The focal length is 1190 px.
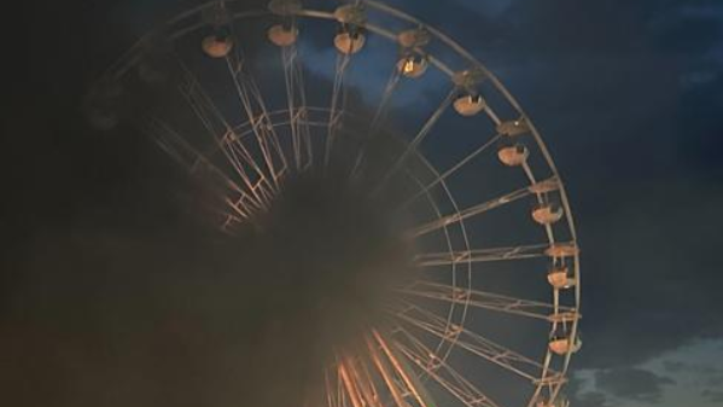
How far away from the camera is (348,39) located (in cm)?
3248

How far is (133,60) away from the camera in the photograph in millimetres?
33441

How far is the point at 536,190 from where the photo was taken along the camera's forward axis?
3399 cm

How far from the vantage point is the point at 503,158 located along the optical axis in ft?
111

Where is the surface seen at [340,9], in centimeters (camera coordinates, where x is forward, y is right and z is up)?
(3264, -59, 525)

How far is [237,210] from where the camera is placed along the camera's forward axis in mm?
32560

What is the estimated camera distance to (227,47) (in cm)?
3299

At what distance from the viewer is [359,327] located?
1275 inches

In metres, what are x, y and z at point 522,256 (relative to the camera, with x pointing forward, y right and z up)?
(33.50, 4.43, -1.50)

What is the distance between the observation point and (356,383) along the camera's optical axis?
32580 mm

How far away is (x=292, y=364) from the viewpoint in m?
33.5
